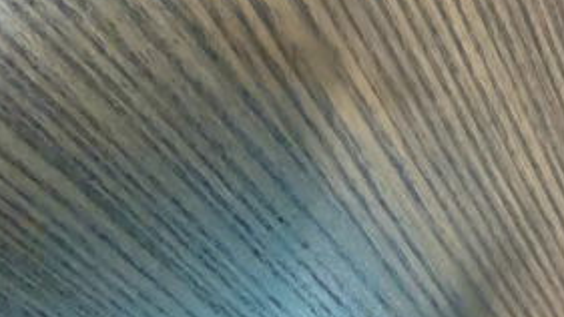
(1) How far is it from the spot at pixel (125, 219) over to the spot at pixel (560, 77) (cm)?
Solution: 8.3 cm
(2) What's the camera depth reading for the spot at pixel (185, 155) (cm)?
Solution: 10.1 cm
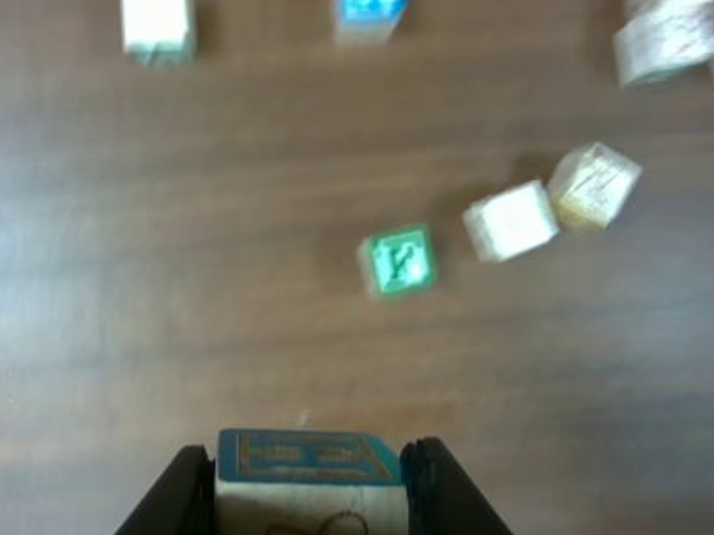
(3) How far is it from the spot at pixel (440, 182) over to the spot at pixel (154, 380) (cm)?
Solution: 19.3 cm
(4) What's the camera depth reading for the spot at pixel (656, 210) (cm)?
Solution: 34.4 cm
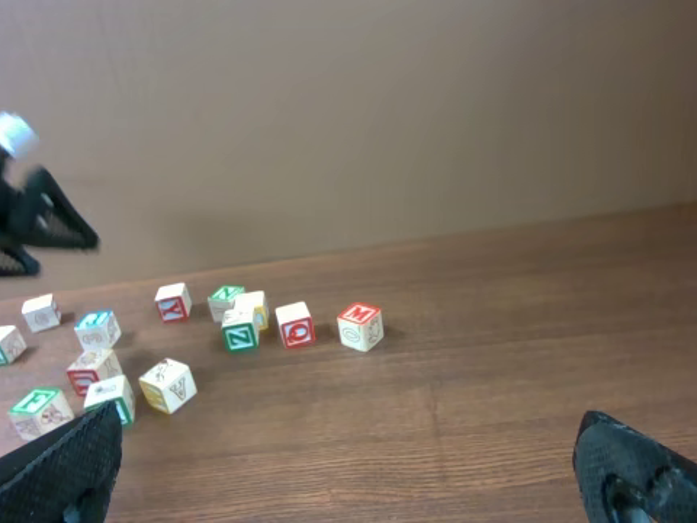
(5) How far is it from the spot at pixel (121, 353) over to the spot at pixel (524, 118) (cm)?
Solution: 53.6 cm
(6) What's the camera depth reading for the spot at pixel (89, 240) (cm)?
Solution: 40.6 cm
